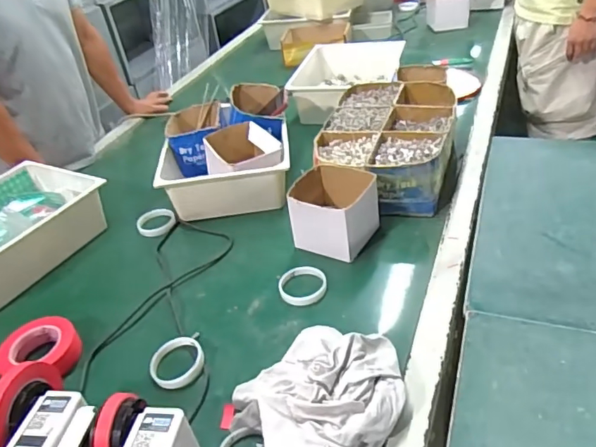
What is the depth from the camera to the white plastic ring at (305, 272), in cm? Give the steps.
Edge pixels: (278, 286), (327, 286)
True size across the line of sight ≈ 8.8 cm
Size in pixels = 327 − 278 = 49 px
Focal length ≈ 510 px
Distance from the camera = focal length × true size ÷ size in pixels = 510 × 8.8 ÷ 49 = 91.6 cm
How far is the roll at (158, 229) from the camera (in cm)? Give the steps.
Edge pixels: (136, 223), (176, 223)
True size across the line of sight ≈ 9.0 cm
Size in pixels = 176 − 136 = 40 px
Distance from the camera = focal length × true size ÷ size in pixels = 510 × 9.0 ÷ 40 = 114.8 cm
